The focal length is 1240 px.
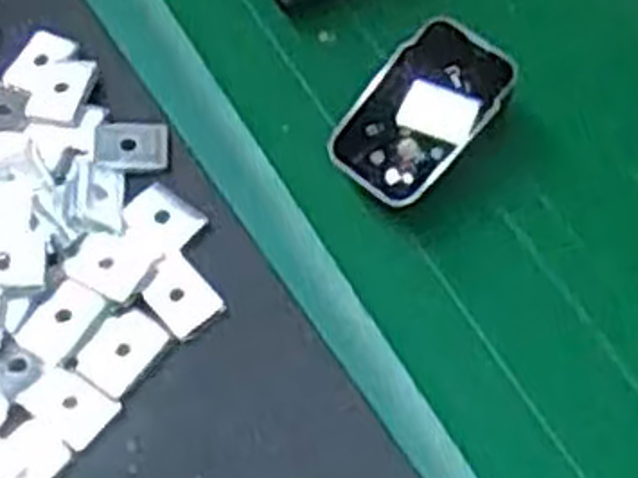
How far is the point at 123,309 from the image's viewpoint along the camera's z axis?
435mm

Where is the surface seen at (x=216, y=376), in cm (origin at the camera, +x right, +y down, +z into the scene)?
(-3.4, 4.6, 42.6)

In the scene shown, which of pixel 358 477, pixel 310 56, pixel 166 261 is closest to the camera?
pixel 358 477

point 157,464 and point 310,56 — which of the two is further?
point 310,56

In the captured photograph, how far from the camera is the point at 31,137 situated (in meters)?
0.47

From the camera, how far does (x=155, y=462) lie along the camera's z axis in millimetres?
413

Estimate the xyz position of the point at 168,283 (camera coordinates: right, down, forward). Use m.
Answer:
(-0.052, 0.015, 0.439)

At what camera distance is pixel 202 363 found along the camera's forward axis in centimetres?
42.9

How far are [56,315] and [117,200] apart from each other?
4.9 centimetres

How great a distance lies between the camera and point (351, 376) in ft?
1.37

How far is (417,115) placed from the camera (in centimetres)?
46.4

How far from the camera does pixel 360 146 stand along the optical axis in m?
0.46

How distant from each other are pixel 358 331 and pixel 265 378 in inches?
1.40

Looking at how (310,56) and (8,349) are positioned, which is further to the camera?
(310,56)

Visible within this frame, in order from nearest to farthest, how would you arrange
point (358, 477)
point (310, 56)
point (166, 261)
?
point (358, 477) → point (166, 261) → point (310, 56)

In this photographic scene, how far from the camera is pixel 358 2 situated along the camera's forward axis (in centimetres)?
51.3

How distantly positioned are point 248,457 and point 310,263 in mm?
73

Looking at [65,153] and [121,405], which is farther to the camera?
[65,153]

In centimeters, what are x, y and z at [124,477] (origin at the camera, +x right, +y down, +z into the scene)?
(-6.2, 7.6, 41.2)

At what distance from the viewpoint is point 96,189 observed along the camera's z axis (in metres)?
0.45

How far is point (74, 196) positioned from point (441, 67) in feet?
0.47

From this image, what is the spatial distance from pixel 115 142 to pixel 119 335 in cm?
7.9

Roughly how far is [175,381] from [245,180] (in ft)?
0.27
